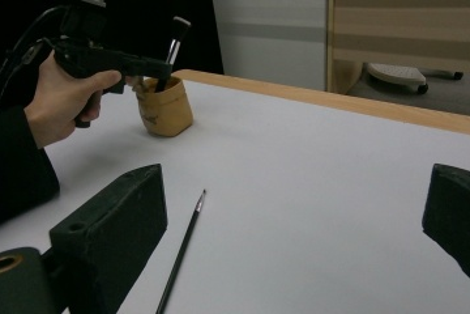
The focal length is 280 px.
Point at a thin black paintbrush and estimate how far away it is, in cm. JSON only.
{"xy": [170, 284], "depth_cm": 24.5}
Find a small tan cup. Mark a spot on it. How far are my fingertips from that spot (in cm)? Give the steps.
Where the fingertips would meet: at (290, 173), depth: about 11.2 cm
Small tan cup: at (163, 106), depth: about 42.6 cm
Ahead = object depth - fingertip depth = 42.6 - 11.2 = 31.4 cm
Right of the fingertips: about -16.6 cm
Down from the fingertips: about -8.2 cm
Distance = sqrt(ahead^2 + right^2 + down^2) = sqrt(31.4^2 + (-16.6)^2 + (-8.2)^2) = 36.5 cm
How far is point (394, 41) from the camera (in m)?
1.330
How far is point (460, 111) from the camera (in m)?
1.584
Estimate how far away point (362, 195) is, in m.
0.313
